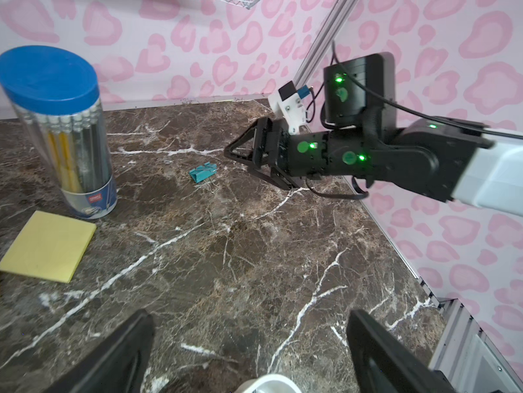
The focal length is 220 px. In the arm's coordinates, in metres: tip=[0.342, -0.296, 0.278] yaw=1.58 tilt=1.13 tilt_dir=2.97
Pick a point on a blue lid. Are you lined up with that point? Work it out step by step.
Blue lid: at (46, 75)
Where the gripper would land if lowered straight down: (177, 352)
Offset right in the image ~ -0.163 m
Offset up in the image ~ 0.169 m
Image right, in the arm's axes = (cos(yaw), sin(yaw)) = (cos(1.58), sin(1.58)) = (-0.009, 1.000)
Image up, in the arm's axes = (-sin(yaw), cos(yaw)) = (-1.000, -0.009)
Move = offset right * image right + offset up * image up = -0.163 * (-0.009, 1.000) + 0.169 * (-1.000, -0.009) = (-0.168, -0.165) m
New position = tip + move = (0.342, -0.296) + (-0.168, -0.165) = (0.174, -0.461) m
Distance to move = sqrt((-0.168)**2 + (-0.165)**2) = 0.235 m
Lined up (within 0.02 m)? 0.235 >= 0.02, so no
